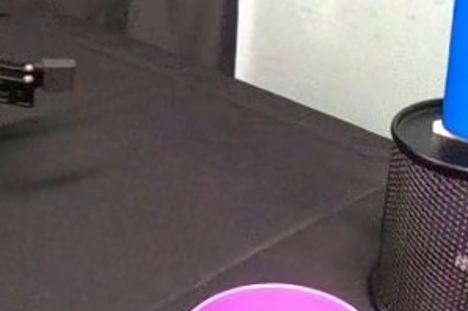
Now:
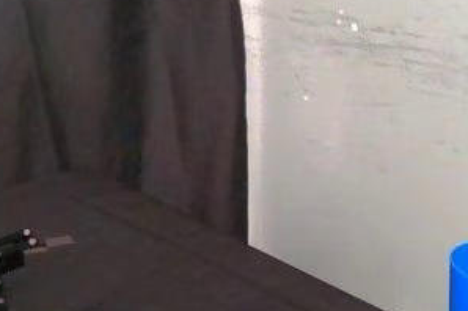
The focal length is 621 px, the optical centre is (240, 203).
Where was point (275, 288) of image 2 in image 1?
[259, 109]
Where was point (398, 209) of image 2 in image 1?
[387, 79]
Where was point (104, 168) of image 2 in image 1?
[87, 19]
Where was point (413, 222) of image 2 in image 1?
[402, 92]
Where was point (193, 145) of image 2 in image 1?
[182, 5]
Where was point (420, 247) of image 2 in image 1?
hidden
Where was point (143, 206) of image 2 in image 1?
[126, 44]
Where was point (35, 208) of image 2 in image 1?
[12, 38]
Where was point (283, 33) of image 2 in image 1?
out of view
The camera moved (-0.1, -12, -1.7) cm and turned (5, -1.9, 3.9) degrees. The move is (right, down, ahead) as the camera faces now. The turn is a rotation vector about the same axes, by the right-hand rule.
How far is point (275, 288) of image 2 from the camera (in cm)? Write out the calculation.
In image 1: (259, 109)
Lens distortion: small
Without the rotation = (259, 109) rotated by (-5, 1.9, -3.9) degrees = (275, 162)
Shift in y = 162 − 288 = -126 px
Pixels from centre = 162 − 203 = -41 px
Depth = (focal length × move down − pixels from centre × move ahead) ÷ shift = (621 × (-12) − (-41) × (-1.7)) ÷ (-126) = (-7452 − 69.7) ÷ (-126) = -7521.7 ÷ (-126) = 59.7 cm
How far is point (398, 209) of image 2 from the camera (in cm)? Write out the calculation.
In image 1: (387, 79)
Lens distortion: small
Without the rotation = (387, 79) rotated by (-5, 1.9, -3.9) degrees = (400, 123)
Shift in y = 123 − 209 = -86 px
Pixels from centre = 123 − 203 = -80 px
Depth = (focal length × move down − pixels from centre × move ahead) ÷ shift = (621 × (-12) − (-80) × (-1.7)) ÷ (-86) = (-7452 − 136) ÷ (-86) = -7588 ÷ (-86) = 88.2 cm
